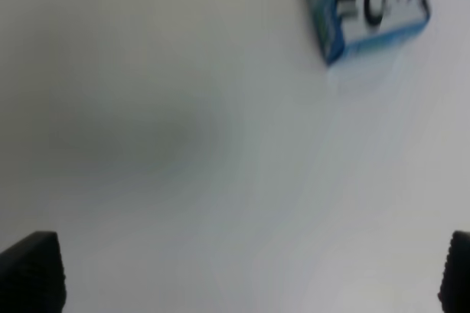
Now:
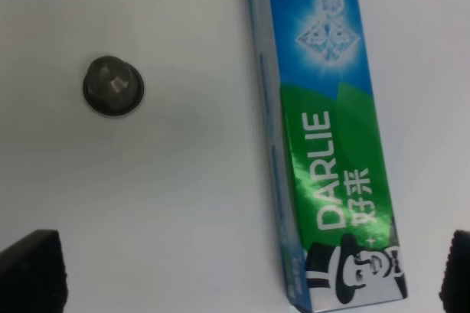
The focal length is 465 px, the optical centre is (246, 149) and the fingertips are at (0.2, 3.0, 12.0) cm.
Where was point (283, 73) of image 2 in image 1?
out of view
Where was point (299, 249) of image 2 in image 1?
out of view
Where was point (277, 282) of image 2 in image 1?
[314, 48]
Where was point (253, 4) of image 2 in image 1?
out of view
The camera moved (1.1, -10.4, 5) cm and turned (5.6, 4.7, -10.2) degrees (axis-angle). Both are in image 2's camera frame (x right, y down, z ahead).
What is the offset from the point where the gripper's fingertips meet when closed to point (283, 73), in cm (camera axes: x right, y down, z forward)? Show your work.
Same point in image 1: out of view, so can't triangulate
Depth ≈ 25.9 cm
Right of the camera = (x - centre x) · depth / focal length = (283 - 246) · 25.9 / 465 = 2.1 cm
Down from the camera = (y - centre y) · depth / focal length = (73 - 149) · 25.9 / 465 = -4.2 cm
From the fingertips = (right, down, depth) - fingertips = (2.1, -4.2, 25.9) - (0.2, 3.0, 12.0) = (1.9, -7.2, 13.9) cm
Between the fingers? no
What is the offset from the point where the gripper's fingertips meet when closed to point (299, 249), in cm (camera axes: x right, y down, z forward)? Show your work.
Same point in image 1: out of view, so can't triangulate
Depth ≈ 24.7 cm
Right of the camera = (x - centre x) · depth / focal length = (299 - 246) · 24.7 / 465 = 2.8 cm
Down from the camera = (y - centre y) · depth / focal length = (249 - 149) · 24.7 / 465 = 5.3 cm
From the fingertips = (right, down, depth) - fingertips = (2.8, 5.3, 24.7) - (0.2, 3.0, 12.0) = (2.6, 2.3, 12.7) cm
Between the fingers? no
